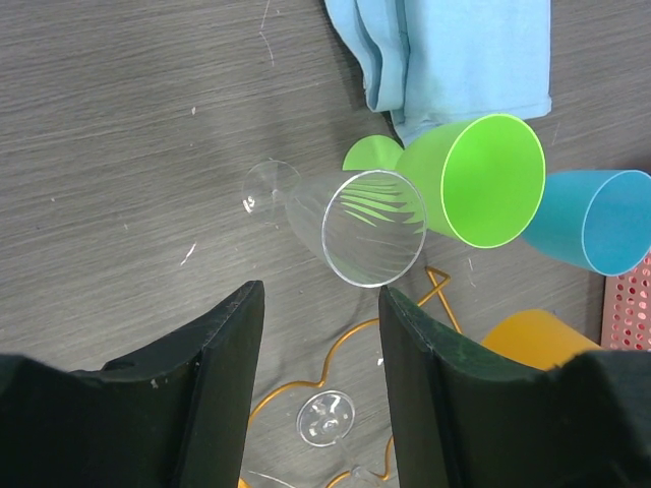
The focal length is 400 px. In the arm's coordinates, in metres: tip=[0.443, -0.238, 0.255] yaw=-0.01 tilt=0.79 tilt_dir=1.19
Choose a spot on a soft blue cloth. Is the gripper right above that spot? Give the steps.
Soft blue cloth: at (441, 61)
Going straight down, the gripper lands at: (233, 225)
Error right in the image: about 0.171 m
Error up in the image: about 0.146 m
Image right, in the arm's axes = (cos(yaw), sin(yaw)) = (cos(-0.01), sin(-0.01)) = (1.000, -0.010)
Image up, in the arm's axes = (-sin(yaw), cos(yaw)) = (0.010, 1.000)
Move = error right * image right + error up * image up = 0.171 * (1.000, -0.010) + 0.146 * (0.010, 1.000) = (0.172, 0.144) m
Goal = tip + move = (0.443, -0.238) + (0.172, 0.144) = (0.615, -0.094) m
Distance to move = sqrt(0.172^2 + 0.144^2) = 0.224 m
Lined up (within 0.02 m)? 0.224 >= 0.02, so no
